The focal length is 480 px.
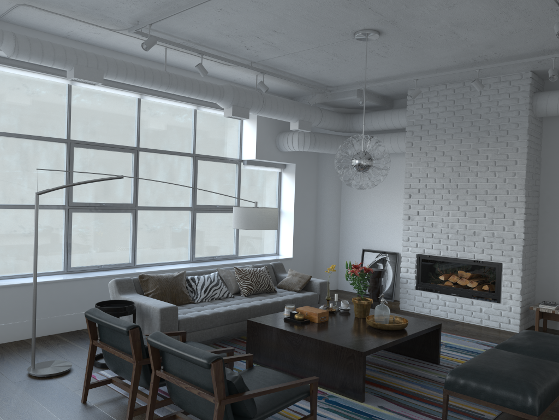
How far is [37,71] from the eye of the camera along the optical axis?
5.29m

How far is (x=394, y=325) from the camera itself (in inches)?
169

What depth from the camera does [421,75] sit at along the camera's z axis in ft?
20.1

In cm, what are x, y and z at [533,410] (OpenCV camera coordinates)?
(151, 119, 287)

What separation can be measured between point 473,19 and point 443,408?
10.9 ft

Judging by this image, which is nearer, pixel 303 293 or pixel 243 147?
pixel 303 293

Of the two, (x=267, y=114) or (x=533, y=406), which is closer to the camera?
(x=533, y=406)

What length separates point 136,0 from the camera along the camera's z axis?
13.7ft

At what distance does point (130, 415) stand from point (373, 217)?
18.7ft

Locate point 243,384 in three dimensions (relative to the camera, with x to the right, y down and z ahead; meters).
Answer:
(-0.21, 1.00, 2.79)

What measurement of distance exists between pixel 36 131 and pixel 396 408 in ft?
62.0

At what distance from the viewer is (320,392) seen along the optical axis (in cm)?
388

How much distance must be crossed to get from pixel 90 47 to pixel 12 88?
1498cm

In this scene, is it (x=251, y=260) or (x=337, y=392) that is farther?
(x=251, y=260)

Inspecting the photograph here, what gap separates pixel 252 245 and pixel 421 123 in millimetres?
23592

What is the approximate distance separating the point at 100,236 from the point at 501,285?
18577 mm

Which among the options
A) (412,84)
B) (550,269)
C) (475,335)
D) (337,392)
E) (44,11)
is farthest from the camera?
(412,84)

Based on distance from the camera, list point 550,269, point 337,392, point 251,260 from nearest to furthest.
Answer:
point 337,392, point 550,269, point 251,260

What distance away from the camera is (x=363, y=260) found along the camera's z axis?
26.7ft

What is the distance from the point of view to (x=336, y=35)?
4.89m

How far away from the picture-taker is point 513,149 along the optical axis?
604cm

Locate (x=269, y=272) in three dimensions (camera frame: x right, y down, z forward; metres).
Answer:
(-0.14, 0.84, 6.50)

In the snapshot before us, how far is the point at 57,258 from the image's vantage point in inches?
754
